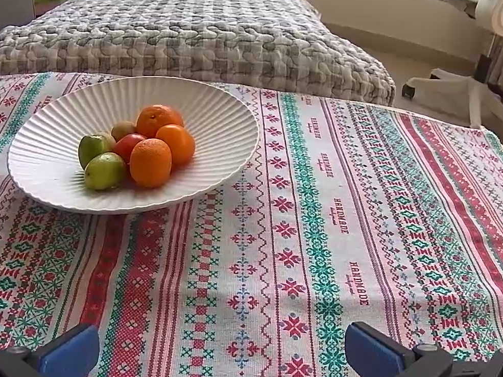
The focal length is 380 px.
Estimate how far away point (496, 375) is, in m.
0.065
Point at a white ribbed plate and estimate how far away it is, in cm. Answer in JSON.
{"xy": [44, 166], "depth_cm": 28.6}
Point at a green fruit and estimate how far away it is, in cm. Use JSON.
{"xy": [103, 172], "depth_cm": 27.0}
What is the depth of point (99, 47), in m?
0.440
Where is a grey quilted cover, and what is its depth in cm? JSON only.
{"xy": [254, 34], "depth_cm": 45.4}
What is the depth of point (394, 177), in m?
0.347
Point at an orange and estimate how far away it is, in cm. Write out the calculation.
Location: (149, 163)
Opposite edges: (150, 139), (150, 187)
Span in the image = 187 - 139 = 48 px
True span ≈ 3.6 cm
Distance from the camera = focal length × true span / span in the image = 380 × 3.6 / 48 = 28.5 cm
